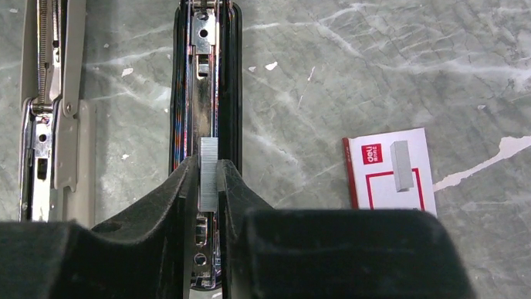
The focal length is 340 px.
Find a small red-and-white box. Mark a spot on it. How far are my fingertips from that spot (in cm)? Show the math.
Where the fingertips would meet: at (208, 166), depth ≈ 14.9 cm
Small red-and-white box: at (389, 168), depth ≈ 17.1 cm
Forward = object depth - fingertip depth = 17.1 - 14.9 = 2.2 cm
Right of the fingertips ≈ 9.2 cm
Down from the fingertips ≈ 0.4 cm
Total distance = √(forward² + right² + down²) = √(2.2² + 9.2² + 0.4²) = 9.5 cm
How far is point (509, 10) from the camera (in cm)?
17.9
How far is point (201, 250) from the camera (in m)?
0.152
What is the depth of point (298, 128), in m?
0.186
